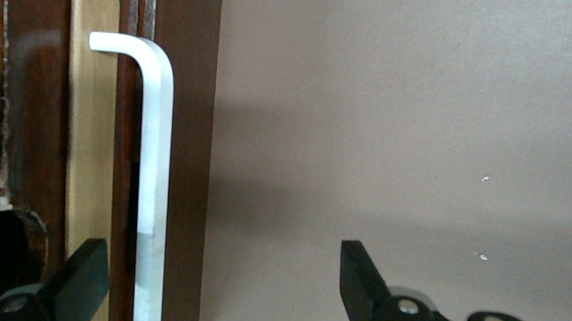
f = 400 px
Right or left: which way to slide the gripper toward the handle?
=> Left
